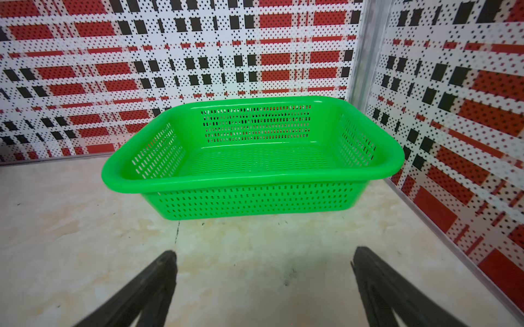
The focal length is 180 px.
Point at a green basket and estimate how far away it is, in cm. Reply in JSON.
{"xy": [239, 157], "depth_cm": 41.4}
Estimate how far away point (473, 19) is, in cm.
23.6
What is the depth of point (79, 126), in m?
0.462
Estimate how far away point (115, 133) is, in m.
0.482
